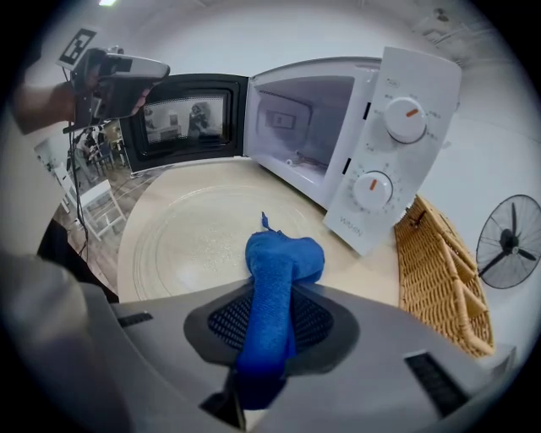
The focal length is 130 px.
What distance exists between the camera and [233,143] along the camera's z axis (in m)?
0.353

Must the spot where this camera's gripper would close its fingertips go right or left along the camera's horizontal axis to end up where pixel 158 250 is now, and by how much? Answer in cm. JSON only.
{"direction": "left", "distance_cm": 14.1}

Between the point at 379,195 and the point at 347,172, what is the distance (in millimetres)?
51

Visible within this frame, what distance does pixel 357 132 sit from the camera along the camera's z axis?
5.37 inches

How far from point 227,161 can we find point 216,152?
44 millimetres

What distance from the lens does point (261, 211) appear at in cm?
21.6

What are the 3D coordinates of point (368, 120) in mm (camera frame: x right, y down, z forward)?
(105, -105, 101)

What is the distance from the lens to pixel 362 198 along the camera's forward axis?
119 mm

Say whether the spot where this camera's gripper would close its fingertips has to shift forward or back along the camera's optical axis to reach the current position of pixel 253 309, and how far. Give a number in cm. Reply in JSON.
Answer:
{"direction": "back", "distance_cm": 2.1}

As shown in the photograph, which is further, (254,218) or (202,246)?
(254,218)

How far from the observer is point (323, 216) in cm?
23.0

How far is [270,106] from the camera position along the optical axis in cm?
32.7

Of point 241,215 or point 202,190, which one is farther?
point 202,190

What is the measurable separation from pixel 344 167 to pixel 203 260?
0.225 meters

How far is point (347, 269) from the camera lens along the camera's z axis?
0.151 metres

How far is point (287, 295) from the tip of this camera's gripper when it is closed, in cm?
2.6

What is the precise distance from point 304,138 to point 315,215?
40.4 cm

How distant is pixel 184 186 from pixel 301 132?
459 millimetres

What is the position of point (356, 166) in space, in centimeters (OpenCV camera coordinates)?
(9.7, -5.8, 12.8)

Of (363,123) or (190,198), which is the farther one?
(190,198)

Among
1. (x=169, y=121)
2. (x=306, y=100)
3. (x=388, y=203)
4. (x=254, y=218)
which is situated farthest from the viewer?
(x=306, y=100)

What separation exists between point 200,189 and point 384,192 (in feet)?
0.972

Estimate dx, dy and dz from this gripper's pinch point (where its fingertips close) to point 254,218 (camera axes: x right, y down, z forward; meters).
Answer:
(-0.022, -0.049, 0.094)

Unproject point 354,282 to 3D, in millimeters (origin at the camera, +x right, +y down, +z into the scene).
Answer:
(104, 86, 137)

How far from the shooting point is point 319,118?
1.310ft

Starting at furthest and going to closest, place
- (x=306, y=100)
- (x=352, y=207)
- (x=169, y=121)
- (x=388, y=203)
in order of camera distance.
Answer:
(x=306, y=100)
(x=169, y=121)
(x=352, y=207)
(x=388, y=203)

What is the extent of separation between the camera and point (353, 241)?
0.156 m
